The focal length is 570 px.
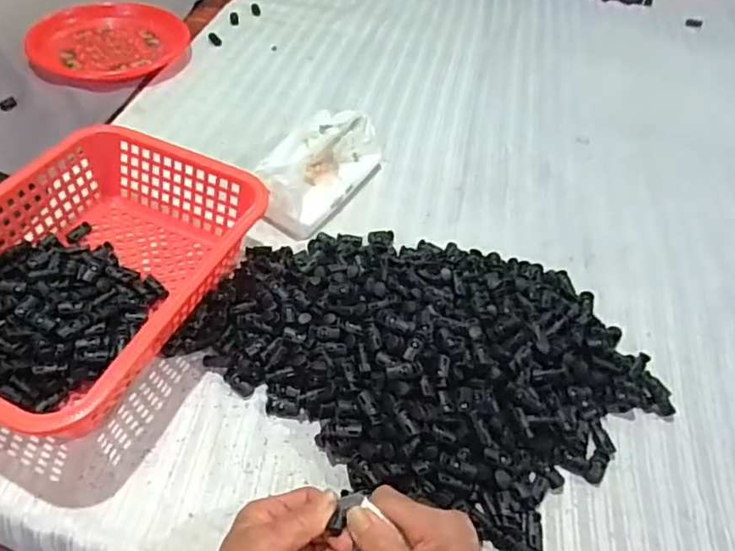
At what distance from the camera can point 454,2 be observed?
3.378ft

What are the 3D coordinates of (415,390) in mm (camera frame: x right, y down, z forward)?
(35, 87, 440)

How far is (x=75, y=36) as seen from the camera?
0.762 m

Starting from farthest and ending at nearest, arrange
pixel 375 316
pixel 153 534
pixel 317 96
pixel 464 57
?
pixel 464 57
pixel 317 96
pixel 375 316
pixel 153 534

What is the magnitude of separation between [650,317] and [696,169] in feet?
0.852

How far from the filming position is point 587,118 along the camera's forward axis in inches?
31.76

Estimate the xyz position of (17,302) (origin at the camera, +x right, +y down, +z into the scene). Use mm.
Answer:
(-289, 22, 433)

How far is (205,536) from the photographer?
0.382m

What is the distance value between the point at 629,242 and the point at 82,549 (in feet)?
1.957

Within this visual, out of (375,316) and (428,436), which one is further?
(375,316)

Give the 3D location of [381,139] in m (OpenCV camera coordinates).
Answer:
(0.015, -0.170, 0.725)

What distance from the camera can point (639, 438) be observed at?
1.647 feet

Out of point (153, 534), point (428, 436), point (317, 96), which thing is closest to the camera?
point (153, 534)

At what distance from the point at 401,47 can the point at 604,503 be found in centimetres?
69.4

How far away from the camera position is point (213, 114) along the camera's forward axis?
2.342 ft

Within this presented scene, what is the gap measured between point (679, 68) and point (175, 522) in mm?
933

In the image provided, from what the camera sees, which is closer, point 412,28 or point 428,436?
point 428,436

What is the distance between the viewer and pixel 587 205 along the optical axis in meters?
0.695

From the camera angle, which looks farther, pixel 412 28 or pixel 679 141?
pixel 412 28

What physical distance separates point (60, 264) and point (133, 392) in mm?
139

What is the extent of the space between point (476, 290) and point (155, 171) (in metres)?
0.331

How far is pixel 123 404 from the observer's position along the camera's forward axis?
431 mm

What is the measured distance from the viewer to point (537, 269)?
58.7cm
